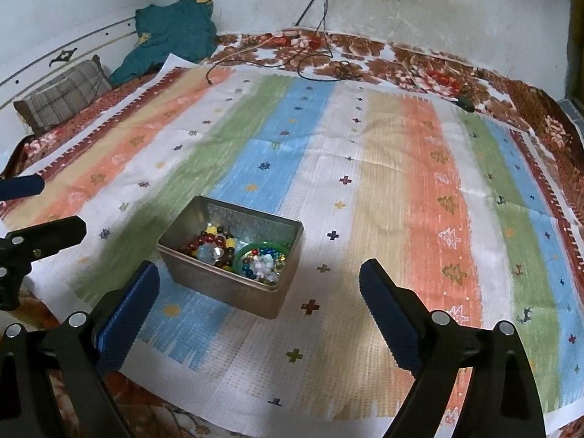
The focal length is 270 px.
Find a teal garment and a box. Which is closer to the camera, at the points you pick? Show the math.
Teal garment: at (181, 28), depth ≈ 96.2 cm
Box: at (248, 224), depth ≈ 33.0 cm
Compare the depths: 33.0 < 96.2
Answer: box
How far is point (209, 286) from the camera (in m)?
0.272
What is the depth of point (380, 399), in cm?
18.1
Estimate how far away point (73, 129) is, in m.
0.654
